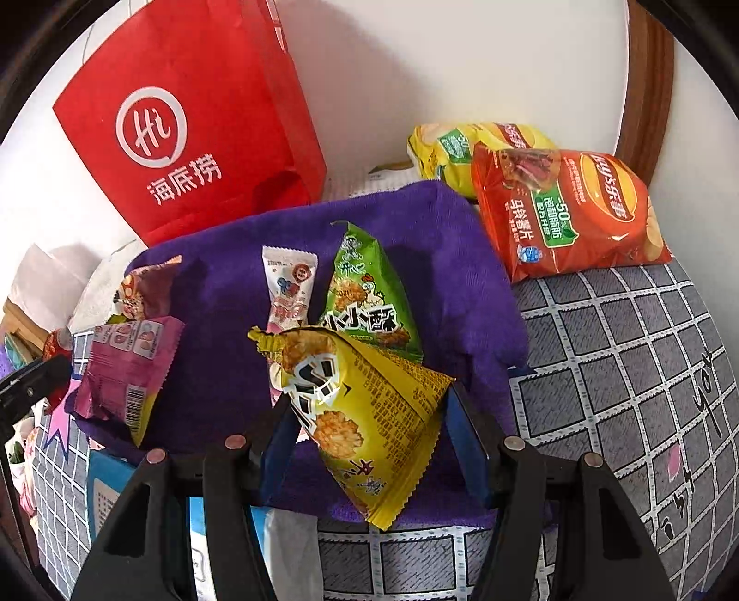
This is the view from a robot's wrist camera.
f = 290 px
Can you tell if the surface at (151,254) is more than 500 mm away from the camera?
nope
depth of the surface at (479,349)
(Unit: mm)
126 mm
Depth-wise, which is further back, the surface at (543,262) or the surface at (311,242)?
the surface at (311,242)
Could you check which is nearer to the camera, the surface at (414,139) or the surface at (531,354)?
the surface at (531,354)
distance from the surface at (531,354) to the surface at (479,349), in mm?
53 mm
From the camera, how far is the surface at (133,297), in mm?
172 mm
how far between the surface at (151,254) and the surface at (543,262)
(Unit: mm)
366 mm
